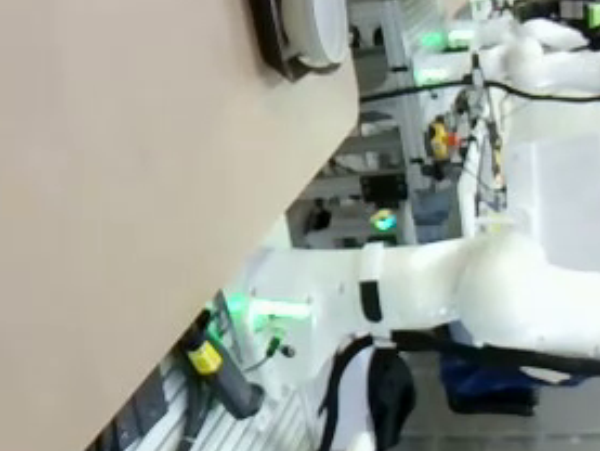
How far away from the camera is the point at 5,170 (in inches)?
16.89

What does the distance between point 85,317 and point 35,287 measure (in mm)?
55

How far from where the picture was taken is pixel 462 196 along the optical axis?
200.7cm

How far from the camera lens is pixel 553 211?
6.354 ft

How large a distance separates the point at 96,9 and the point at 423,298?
577 millimetres

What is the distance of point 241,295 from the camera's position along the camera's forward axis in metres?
0.99

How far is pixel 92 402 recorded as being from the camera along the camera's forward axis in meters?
0.50

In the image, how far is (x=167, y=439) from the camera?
823mm

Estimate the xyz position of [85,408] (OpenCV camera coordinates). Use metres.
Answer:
(-0.140, 0.122, 0.497)

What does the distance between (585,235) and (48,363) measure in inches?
66.87

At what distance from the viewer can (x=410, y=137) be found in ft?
6.53

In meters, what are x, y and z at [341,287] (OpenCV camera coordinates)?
(0.051, 0.075, 0.959)

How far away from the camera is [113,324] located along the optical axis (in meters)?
0.53

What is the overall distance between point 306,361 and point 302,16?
0.47 m

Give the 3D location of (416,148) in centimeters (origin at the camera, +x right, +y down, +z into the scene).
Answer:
(30.3, -19.6, 200.1)

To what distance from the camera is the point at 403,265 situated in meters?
0.96
